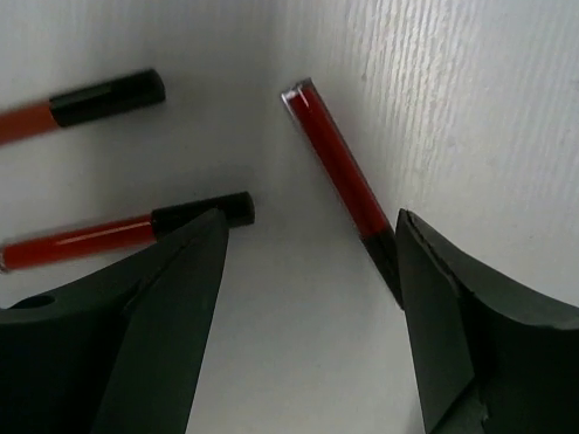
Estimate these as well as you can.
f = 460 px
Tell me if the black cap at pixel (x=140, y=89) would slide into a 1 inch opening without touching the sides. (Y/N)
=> Y
